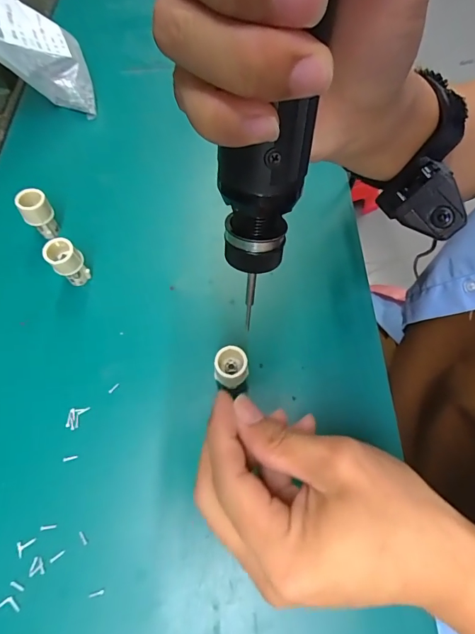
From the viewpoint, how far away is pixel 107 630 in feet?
0.74

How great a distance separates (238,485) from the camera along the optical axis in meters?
0.18

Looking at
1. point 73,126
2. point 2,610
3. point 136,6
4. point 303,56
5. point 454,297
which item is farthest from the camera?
point 136,6

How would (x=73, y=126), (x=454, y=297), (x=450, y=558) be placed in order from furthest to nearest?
(x=73, y=126), (x=454, y=297), (x=450, y=558)

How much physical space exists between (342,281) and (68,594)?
0.828 ft

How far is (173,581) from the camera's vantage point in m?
0.23

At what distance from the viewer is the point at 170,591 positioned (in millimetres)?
233

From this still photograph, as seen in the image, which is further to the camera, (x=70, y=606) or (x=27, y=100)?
(x=27, y=100)

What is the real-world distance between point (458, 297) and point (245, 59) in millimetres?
261

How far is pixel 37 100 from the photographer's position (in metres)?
0.38

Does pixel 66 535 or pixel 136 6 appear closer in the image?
pixel 66 535

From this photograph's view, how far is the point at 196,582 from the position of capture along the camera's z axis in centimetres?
23.4

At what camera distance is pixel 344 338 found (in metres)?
0.29

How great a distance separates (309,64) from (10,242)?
292mm

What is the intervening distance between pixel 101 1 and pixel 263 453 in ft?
1.73

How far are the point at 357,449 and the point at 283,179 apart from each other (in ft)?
0.39

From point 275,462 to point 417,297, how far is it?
8.42 inches

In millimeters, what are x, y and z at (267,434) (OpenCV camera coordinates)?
(15, 53, 195)

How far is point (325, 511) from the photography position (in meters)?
0.17

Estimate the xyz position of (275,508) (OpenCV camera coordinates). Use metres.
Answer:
(0.016, 0.076, 0.172)

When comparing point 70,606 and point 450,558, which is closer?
point 450,558

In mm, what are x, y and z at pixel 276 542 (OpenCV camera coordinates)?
(16, 84, 164)

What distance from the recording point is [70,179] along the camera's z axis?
0.34 meters
